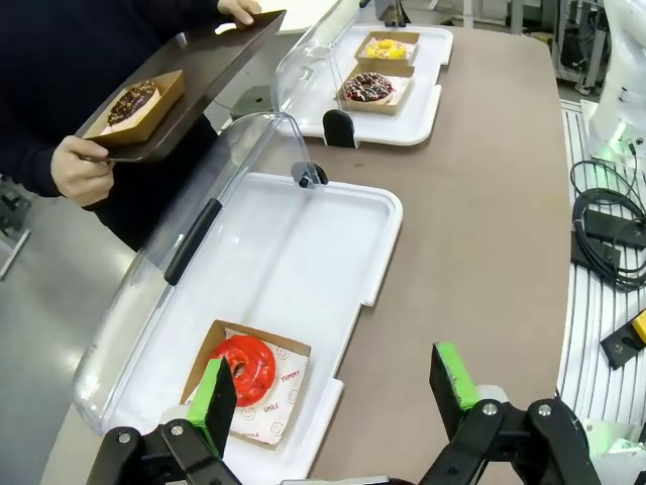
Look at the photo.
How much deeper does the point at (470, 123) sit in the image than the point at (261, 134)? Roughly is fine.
About 19 centimetres.
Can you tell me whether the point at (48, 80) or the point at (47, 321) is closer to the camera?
The point at (48, 80).
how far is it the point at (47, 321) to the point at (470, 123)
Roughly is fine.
About 245 centimetres.
